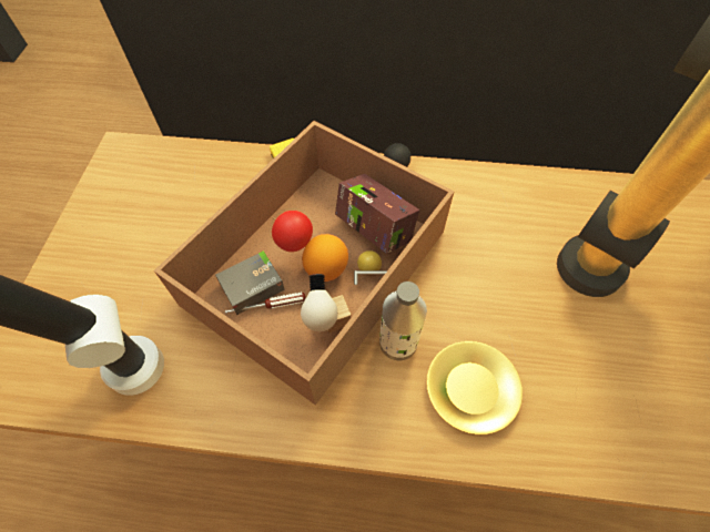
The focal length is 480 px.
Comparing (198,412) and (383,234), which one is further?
(383,234)

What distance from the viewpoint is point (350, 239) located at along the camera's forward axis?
894mm

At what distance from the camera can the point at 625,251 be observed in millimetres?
723

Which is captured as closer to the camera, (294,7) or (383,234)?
(383,234)

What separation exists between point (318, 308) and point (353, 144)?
32.5cm

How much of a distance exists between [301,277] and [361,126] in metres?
0.538

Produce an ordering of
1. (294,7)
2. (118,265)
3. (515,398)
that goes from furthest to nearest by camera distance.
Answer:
(294,7)
(118,265)
(515,398)

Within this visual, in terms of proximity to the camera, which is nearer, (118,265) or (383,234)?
(383,234)

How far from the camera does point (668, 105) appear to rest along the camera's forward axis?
3.486 feet

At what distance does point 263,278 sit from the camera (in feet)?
2.661

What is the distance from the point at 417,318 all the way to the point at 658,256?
0.525m

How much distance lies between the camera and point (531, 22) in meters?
0.939

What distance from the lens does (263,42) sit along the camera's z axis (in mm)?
1045

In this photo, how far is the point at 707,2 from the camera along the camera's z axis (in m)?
0.870

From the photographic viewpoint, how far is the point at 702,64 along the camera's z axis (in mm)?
553

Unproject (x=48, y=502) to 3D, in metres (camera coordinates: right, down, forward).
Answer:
(-0.822, 0.635, 1.273)

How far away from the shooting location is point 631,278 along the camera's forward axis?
0.851 m

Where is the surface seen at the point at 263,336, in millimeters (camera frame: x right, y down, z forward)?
(-153, 118, 793)

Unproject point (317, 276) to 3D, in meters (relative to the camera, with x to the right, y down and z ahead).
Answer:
(-0.058, 0.016, 0.743)

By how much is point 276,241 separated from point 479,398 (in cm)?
40.7

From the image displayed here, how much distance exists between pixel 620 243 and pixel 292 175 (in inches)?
22.63

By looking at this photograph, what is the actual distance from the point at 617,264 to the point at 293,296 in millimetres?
541

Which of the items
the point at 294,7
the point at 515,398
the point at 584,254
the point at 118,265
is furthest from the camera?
the point at 294,7
